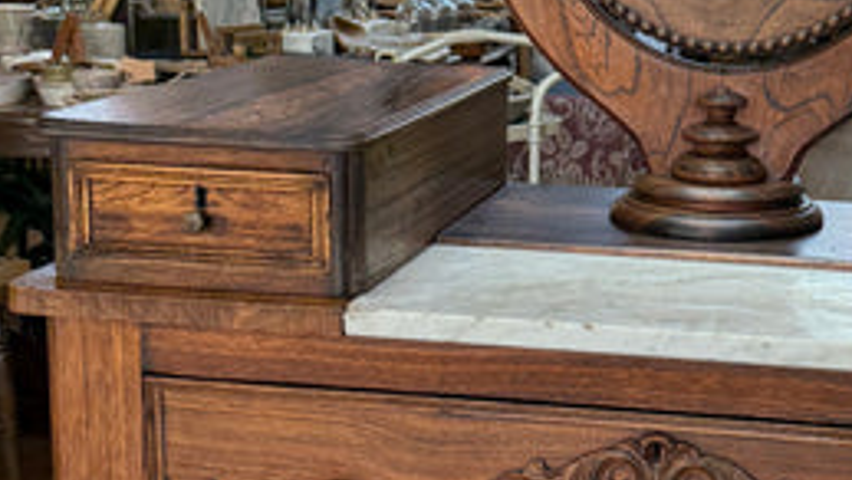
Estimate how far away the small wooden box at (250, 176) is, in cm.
135.3
